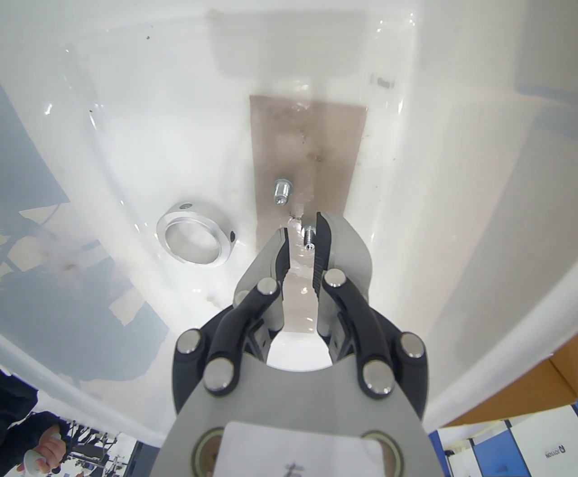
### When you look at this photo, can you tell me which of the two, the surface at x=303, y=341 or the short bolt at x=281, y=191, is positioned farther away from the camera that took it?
The surface at x=303, y=341, I'd say.

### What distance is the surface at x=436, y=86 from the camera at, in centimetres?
About 10.4 cm from the camera.

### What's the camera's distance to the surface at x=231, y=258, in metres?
About 0.170 m.

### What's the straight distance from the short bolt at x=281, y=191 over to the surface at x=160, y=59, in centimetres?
Looks like 8.9 cm.

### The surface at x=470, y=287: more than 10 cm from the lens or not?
Yes.

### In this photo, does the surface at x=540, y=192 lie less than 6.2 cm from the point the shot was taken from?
No.

